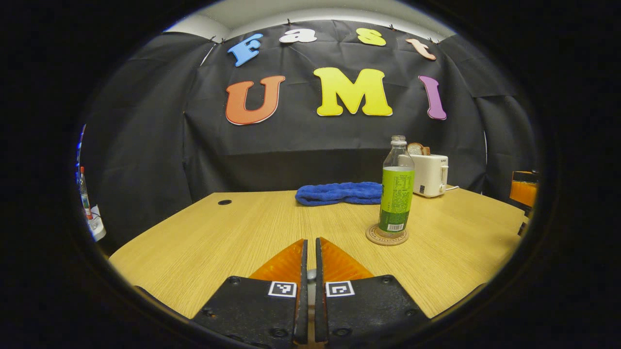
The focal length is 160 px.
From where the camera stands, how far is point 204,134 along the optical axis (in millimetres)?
588

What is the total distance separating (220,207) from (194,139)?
0.47 m

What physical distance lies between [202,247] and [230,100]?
725mm

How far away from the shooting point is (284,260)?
0.345 ft

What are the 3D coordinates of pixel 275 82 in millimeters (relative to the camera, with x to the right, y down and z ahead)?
(-165, -515, 592)

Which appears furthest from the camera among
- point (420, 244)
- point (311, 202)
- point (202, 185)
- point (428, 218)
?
point (202, 185)

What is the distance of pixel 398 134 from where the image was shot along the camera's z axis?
0.56 m

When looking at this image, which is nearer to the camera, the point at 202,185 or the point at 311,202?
the point at 311,202

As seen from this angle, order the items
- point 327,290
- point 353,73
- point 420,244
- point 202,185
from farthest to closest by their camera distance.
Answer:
point 202,185 > point 353,73 > point 420,244 > point 327,290

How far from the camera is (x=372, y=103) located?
552 millimetres

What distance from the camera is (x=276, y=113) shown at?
59.6 centimetres

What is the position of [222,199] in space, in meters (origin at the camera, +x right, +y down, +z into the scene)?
(-0.337, 0.092, 0.524)

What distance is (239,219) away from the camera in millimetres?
355

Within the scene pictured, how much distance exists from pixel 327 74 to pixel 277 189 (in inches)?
24.89

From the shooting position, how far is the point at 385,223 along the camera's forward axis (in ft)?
0.79

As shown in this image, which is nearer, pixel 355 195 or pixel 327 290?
pixel 327 290

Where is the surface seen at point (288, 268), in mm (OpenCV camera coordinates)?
(-15, 73, 93)

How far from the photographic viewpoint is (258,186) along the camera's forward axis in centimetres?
63.5

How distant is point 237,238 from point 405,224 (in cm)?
32.1

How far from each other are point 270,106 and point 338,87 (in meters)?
0.31

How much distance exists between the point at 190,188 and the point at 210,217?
0.42 meters

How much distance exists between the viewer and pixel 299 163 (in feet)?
2.00

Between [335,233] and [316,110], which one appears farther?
[316,110]
